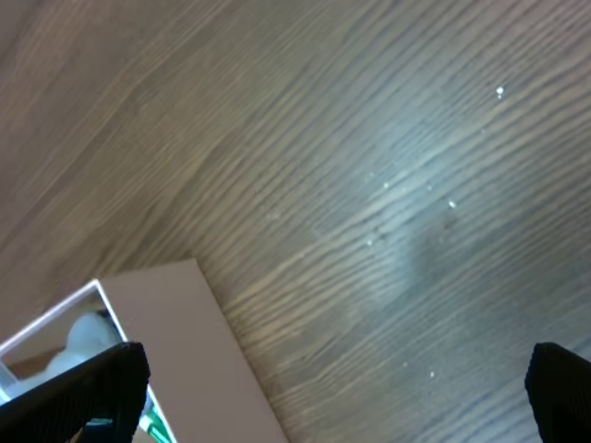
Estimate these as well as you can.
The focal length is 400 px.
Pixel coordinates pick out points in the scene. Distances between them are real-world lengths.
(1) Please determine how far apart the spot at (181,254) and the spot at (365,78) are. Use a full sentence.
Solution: In the real scene, the spot at (181,254) and the spot at (365,78) are separated by 8.9 inches, point to point.
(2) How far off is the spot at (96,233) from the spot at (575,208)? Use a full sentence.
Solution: The straight-line distance between the spot at (575,208) and the spot at (96,233) is 16.7 inches.
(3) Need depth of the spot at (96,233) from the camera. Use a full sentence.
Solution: The distance between the lens and the spot at (96,233) is 16.6 inches.
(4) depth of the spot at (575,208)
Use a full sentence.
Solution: The spot at (575,208) has a depth from the camera of 9.9 inches.
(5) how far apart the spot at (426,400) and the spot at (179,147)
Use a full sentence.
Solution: The real-world distance between the spot at (426,400) and the spot at (179,147) is approximately 11.9 inches.
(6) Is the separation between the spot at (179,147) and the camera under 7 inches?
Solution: No
